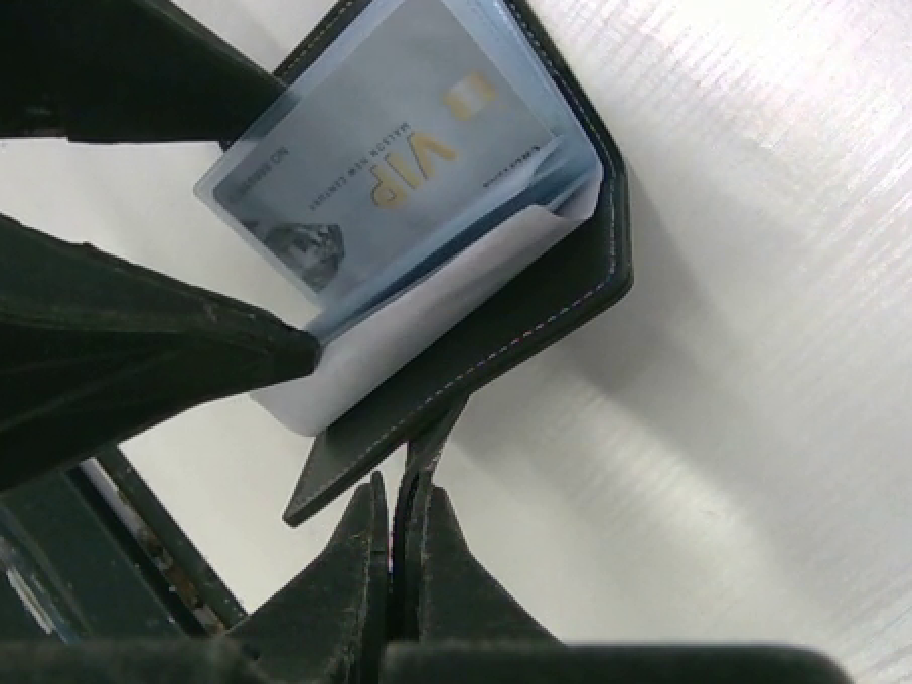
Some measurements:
End to end, the silver-grey VIP card spans about 82 millimeters.
The card holder at pixel column 580, row 278 appears at a camera distance of 155 millimeters.
Width-wise, the silver-grey VIP card comes in at 53 millimeters.
The estimated distance from the card holder at pixel column 580, row 278 to the silver-grey VIP card at pixel column 415, row 131 is 81 millimeters.
